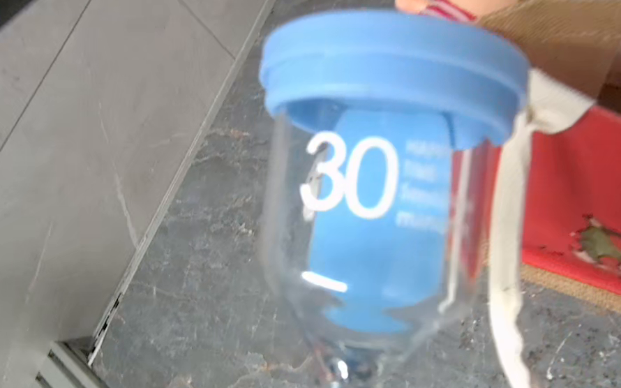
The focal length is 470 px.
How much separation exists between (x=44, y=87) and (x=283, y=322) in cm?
35.3

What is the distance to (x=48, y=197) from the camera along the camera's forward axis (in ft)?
1.84

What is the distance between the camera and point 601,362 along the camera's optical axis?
0.35m

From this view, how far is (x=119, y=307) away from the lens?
605 millimetres

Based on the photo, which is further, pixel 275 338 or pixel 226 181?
pixel 226 181

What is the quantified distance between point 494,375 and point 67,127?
1.678ft

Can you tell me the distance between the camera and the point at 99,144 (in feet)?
1.93

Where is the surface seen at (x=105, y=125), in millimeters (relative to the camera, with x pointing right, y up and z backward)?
(-251, 79, -586)

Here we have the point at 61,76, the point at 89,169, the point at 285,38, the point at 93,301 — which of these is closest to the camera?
the point at 285,38

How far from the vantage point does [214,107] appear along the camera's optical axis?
2.160ft

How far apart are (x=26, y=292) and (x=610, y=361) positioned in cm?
61.1

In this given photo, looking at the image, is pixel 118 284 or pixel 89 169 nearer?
pixel 89 169

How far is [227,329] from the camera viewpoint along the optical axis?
0.52 m

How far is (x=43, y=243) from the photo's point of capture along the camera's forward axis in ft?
1.89

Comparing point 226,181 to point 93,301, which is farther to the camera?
point 93,301

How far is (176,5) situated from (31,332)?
1.385 ft

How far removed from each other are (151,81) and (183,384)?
347 millimetres

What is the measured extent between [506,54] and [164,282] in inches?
22.46

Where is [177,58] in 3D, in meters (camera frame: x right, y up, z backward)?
(-0.175, 0.168, -0.625)

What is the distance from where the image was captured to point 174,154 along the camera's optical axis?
0.67 metres

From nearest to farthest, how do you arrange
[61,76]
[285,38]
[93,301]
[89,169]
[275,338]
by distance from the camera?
1. [285,38]
2. [275,338]
3. [61,76]
4. [89,169]
5. [93,301]

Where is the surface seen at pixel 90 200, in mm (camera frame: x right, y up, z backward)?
(-275, -7, -600)

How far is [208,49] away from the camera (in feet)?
2.14
